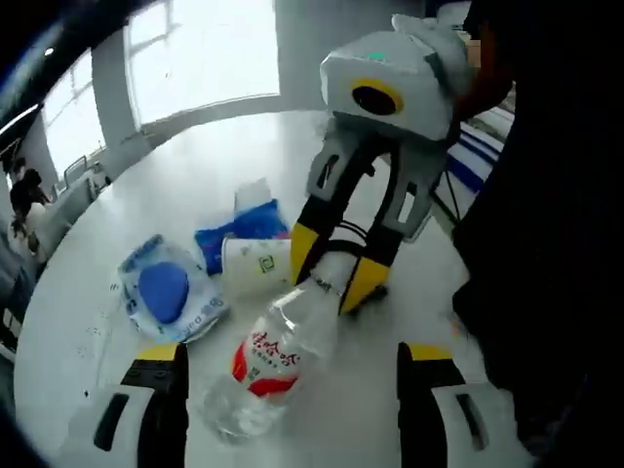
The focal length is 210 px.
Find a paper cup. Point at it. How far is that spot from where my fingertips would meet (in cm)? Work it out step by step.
Where the fingertips would meet: at (297, 327), depth ≈ 12.4 cm
Paper cup: at (256, 265), depth ≈ 21.1 cm
Ahead = object depth − fingertip depth = 21.1 − 12.4 = 8.7 cm
Right of the fingertips ≈ -4.4 cm
Down from the fingertips ≈ -3.2 cm
Total distance = √(ahead² + right² + down²) = √(8.7² + (-4.4)² + (-3.2)²) = 10.3 cm
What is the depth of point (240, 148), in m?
0.67
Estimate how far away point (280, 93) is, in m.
1.66
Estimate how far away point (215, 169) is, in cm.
55.5
